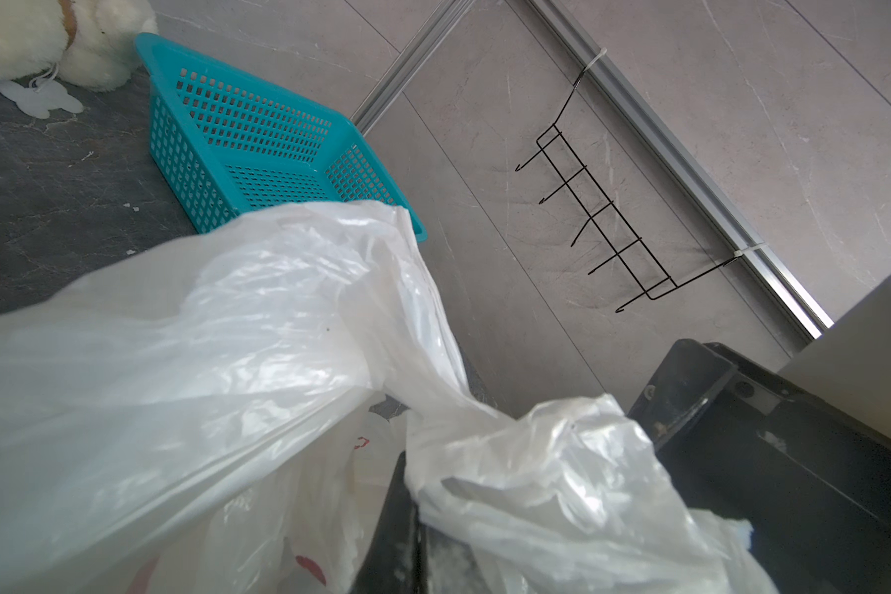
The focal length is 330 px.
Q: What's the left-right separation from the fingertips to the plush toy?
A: left by 326 millimetres
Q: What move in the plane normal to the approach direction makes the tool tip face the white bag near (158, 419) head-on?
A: left by 45 millimetres; up by 43 millimetres
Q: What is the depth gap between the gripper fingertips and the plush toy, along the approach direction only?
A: 271 millimetres
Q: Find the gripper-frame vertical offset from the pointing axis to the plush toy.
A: up by 140 millimetres
